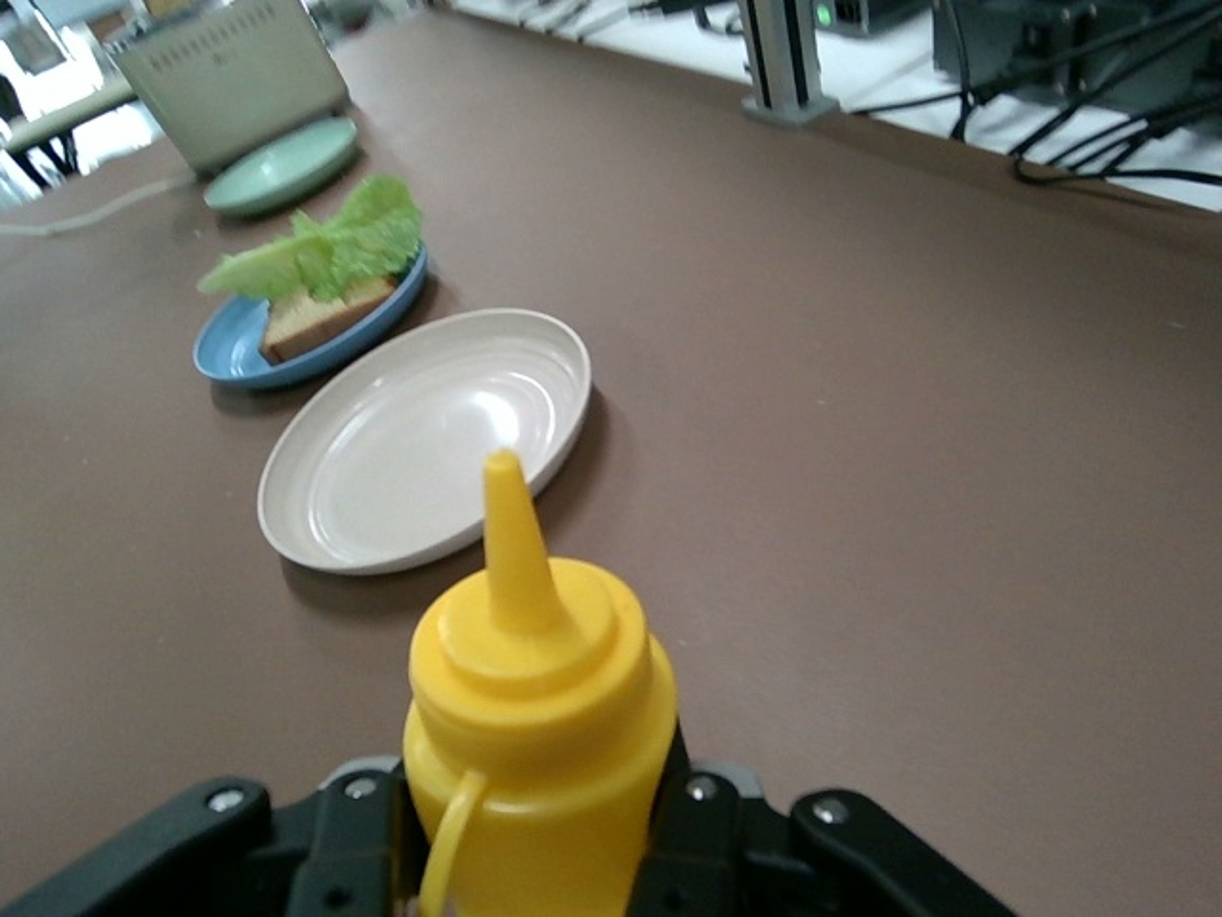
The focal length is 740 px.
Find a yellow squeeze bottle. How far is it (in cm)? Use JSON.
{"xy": [541, 717], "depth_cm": 9.6}
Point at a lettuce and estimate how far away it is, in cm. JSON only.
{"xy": [371, 239], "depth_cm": 56.0}
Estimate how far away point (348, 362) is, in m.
0.536
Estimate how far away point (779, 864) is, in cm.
10.6
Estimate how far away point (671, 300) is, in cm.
46.1
